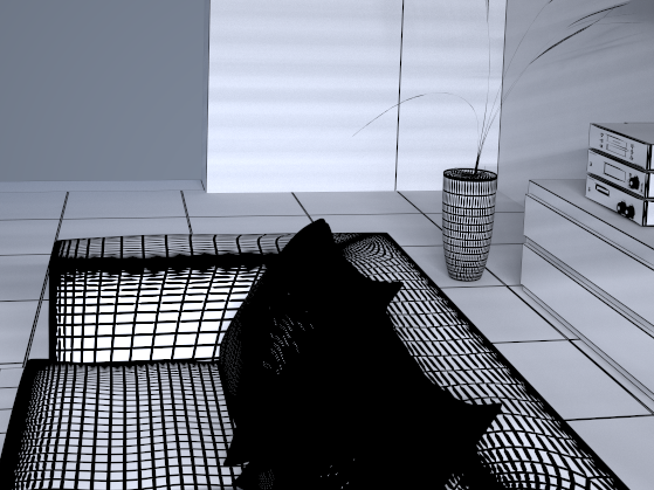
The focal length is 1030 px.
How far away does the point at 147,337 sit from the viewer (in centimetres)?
255

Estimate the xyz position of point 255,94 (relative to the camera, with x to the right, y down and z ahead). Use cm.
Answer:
(-39, -82, 556)

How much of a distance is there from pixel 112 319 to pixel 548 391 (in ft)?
4.59

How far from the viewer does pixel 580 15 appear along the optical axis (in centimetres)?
476

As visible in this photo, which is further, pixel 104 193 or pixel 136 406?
pixel 104 193

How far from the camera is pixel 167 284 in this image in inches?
99.5

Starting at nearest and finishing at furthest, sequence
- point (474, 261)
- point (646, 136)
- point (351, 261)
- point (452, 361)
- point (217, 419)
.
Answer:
point (452, 361) < point (217, 419) < point (351, 261) < point (646, 136) < point (474, 261)

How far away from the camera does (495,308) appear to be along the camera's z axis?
3.95 metres

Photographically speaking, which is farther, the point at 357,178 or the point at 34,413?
the point at 357,178

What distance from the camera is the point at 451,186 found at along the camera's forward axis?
4120mm

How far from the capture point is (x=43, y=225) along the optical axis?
4.90m

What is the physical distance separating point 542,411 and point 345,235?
110 centimetres

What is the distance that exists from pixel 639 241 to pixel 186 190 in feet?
10.1

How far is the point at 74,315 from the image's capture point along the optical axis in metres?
2.50

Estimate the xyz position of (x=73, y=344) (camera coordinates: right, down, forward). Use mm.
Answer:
(-604, 231, 2524)

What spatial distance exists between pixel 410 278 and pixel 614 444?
2.92 ft

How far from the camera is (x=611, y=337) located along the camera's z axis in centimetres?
338

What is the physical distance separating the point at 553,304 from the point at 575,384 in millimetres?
571

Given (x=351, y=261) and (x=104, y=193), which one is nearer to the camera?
(x=351, y=261)

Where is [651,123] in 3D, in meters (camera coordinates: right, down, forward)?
(1.28, -0.48, 4.04)

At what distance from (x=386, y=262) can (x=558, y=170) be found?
9.18 ft

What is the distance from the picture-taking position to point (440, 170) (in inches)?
231

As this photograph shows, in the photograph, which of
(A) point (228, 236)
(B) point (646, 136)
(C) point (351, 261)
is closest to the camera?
(C) point (351, 261)
